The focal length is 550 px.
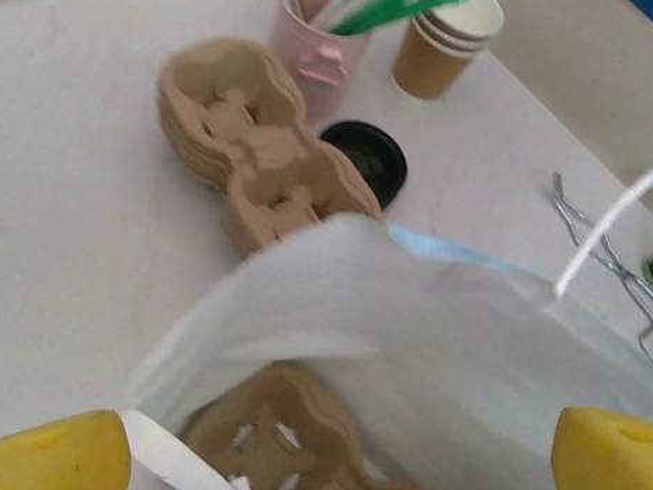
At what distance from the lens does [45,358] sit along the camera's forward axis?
0.392 metres

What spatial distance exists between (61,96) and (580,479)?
527mm

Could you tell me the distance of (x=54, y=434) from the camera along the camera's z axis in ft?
0.272

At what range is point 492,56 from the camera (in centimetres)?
70.6

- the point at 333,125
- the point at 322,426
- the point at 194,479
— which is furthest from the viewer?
the point at 333,125

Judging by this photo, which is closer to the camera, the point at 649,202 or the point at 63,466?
the point at 63,466

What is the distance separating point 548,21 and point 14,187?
0.646 meters

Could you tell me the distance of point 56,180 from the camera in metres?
0.458

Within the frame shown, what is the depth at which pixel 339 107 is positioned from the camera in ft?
1.897

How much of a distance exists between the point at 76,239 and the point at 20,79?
173 millimetres

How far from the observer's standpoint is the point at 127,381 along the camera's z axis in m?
0.400

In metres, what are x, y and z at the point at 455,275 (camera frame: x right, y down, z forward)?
(0.052, 0.012, 0.222)

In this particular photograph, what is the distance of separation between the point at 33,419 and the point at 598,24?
2.346 feet

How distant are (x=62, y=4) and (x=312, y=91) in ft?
0.894

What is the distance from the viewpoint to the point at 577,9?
66.9 cm

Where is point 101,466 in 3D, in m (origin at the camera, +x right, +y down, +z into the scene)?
(-0.035, 0.034, 0.086)

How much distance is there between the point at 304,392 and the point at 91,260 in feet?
0.649

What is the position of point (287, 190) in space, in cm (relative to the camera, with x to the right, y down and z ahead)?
(-3.2, -4.5, 45.6)

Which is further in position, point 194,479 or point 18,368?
point 18,368

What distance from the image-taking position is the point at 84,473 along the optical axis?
0.267 ft

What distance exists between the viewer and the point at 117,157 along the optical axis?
483mm

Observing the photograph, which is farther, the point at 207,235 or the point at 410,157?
the point at 410,157

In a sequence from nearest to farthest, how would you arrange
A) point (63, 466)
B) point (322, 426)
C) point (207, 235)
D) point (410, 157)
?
point (63, 466)
point (322, 426)
point (207, 235)
point (410, 157)
